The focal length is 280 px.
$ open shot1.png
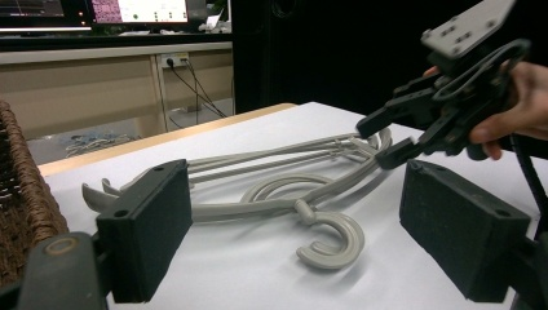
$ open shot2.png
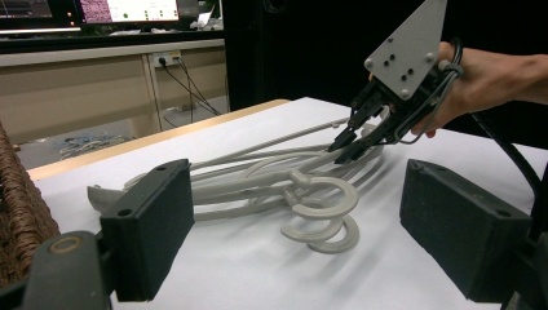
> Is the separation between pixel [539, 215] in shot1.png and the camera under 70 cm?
yes
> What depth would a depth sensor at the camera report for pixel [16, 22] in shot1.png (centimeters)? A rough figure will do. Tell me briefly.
It's roughly 152 cm from the lens.
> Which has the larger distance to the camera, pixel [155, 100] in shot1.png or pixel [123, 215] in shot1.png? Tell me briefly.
It's pixel [155, 100] in shot1.png.
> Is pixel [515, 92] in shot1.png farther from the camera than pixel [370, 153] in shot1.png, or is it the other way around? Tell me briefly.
pixel [370, 153] in shot1.png
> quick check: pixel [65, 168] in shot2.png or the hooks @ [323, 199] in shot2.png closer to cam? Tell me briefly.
the hooks @ [323, 199] in shot2.png
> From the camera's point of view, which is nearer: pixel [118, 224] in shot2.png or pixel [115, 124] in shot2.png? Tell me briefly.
Pixel [118, 224] in shot2.png is closer to the camera.
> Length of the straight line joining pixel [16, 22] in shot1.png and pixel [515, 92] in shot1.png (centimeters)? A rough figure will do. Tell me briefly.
approx 216 cm
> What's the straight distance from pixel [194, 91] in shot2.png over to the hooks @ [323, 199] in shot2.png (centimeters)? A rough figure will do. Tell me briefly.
165 cm or so.
